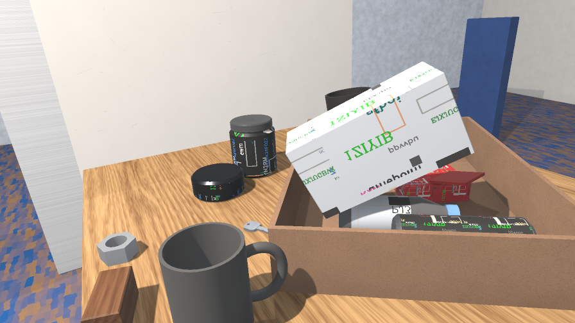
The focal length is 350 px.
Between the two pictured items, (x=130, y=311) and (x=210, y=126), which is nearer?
(x=130, y=311)

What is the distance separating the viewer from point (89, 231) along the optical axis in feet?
1.623

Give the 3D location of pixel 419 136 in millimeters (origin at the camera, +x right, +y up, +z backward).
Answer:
(137, 26, -367)

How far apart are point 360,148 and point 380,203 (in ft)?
0.287

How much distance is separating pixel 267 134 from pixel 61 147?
1056mm

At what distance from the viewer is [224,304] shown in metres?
0.282

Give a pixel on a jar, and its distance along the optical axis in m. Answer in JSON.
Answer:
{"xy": [253, 145], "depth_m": 0.604}

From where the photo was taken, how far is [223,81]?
2.770ft

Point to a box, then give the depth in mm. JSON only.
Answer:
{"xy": [379, 140], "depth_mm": 370}

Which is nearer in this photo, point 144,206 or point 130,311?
point 130,311

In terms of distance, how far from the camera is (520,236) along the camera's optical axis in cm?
30.3

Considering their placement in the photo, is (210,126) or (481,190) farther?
(210,126)

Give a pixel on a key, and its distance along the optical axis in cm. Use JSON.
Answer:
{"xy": [254, 227], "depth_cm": 47.4}

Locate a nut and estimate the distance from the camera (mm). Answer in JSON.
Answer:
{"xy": [118, 252], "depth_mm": 415}

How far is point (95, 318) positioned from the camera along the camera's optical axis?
296 mm

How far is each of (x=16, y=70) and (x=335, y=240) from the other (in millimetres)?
1319

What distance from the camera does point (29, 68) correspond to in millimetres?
1189

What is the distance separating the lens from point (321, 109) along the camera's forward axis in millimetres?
1003

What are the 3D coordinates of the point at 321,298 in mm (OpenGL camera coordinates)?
(34, -136, -351)

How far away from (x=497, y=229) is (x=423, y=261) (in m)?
0.092

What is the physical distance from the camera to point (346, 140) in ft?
1.216
